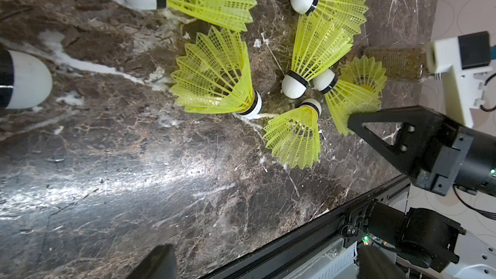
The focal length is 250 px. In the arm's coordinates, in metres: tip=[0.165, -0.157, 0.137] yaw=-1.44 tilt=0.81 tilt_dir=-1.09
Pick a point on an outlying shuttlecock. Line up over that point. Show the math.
Outlying shuttlecock: at (341, 7)
Going straight down, the gripper lands at: (142, 159)
Error right in the picture ≈ 0.195 m
Error up in the picture ≈ 0.118 m
Picture right, in the arm's axes = (cos(yaw), sin(yaw)) = (cos(-1.44), sin(-1.44)) = (0.130, -0.991)
Picture up, in the arm's axes = (-sin(yaw), cos(yaw)) = (0.991, 0.130)
Move = error right * picture right + error up * picture up = 0.195 * (0.130, -0.991) + 0.118 * (0.991, 0.130) = (0.142, -0.178) m
New position = tip + move = (0.165, -0.157) + (0.142, -0.178) = (0.307, -0.335) m
Distance to move = sqrt(0.142^2 + (-0.178)^2) = 0.228 m
Lined up before moving (within 0.02 m)? 0.228 >= 0.02, so no
